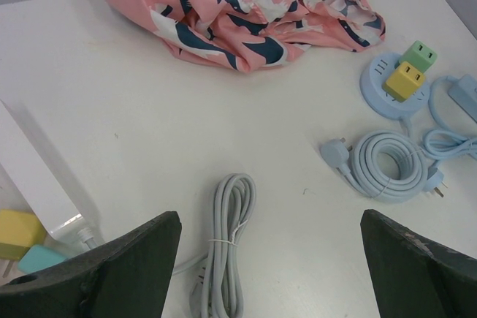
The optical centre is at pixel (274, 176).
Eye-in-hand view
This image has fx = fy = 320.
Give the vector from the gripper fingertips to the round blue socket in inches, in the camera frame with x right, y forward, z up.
(6.6, 12.8, 5.1)

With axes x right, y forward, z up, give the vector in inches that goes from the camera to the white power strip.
(-9.3, 11.7, 0.2)

